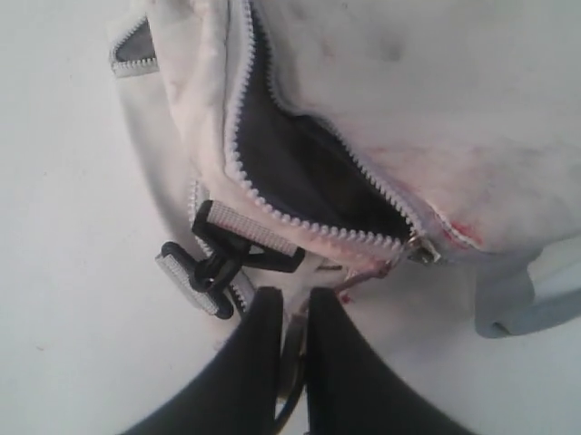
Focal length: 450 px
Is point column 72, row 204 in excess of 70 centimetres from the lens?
no
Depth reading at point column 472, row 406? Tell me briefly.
33.5 centimetres, roughly.
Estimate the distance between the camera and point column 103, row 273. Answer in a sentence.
It's about 32.0 centimetres away.
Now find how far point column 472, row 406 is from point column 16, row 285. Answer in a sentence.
My estimate is 34.1 centimetres.
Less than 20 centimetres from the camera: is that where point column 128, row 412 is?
no
